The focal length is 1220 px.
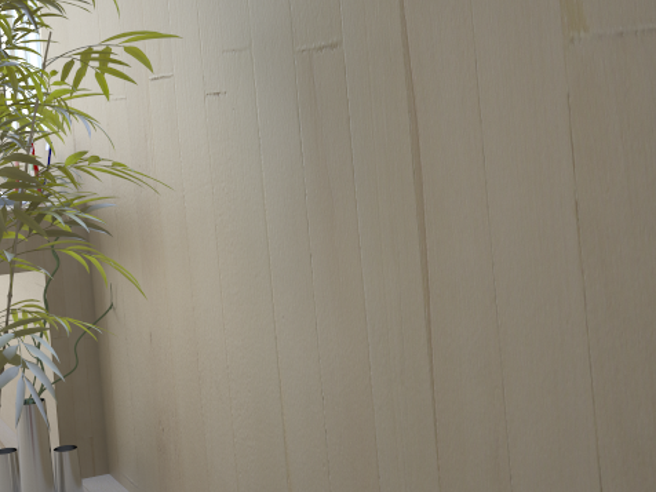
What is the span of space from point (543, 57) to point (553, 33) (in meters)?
0.03

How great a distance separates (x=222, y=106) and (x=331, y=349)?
582 millimetres

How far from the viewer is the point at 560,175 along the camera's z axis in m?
1.46

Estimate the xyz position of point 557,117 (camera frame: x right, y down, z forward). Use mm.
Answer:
(268, -151, 1449)

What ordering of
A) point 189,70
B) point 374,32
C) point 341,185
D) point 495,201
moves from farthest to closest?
point 189,70
point 341,185
point 374,32
point 495,201

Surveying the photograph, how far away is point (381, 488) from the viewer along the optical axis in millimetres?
1984

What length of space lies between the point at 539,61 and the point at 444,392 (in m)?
0.53

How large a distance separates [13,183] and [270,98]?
48 centimetres

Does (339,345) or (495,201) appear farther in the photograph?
(339,345)

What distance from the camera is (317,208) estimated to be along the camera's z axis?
206cm

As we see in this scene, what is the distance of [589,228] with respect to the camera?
1.43m

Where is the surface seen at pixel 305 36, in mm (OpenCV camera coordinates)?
(-37, -350, 2021)

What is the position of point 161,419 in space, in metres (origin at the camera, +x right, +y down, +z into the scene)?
(-0.40, 0.42, 2.99)

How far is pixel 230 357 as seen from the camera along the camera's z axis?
2.52 m

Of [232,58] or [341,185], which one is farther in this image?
[232,58]

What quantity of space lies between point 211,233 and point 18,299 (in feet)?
4.63

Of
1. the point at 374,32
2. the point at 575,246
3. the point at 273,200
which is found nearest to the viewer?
the point at 575,246

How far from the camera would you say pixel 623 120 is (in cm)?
135

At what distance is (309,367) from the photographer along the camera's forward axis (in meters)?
2.17

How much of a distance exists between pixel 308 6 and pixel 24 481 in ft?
5.60

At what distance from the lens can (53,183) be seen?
217 cm

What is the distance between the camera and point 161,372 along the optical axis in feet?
9.66

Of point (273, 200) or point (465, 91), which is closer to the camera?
point (465, 91)
